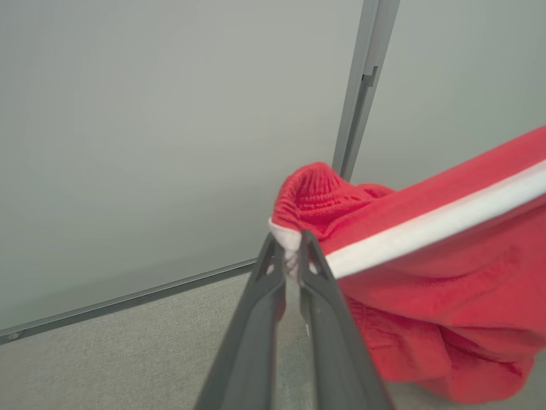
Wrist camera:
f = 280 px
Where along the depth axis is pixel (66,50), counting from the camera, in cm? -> The camera is 30.4 cm from pixel (66,50).
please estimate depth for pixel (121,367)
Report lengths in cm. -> It's 26.4 cm away.
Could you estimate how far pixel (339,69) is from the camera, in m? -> It's about 0.413 m away.
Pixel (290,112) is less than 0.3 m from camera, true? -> No.
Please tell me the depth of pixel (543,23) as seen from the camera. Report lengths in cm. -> I'd say 45.6 cm.
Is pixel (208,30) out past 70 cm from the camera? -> No.
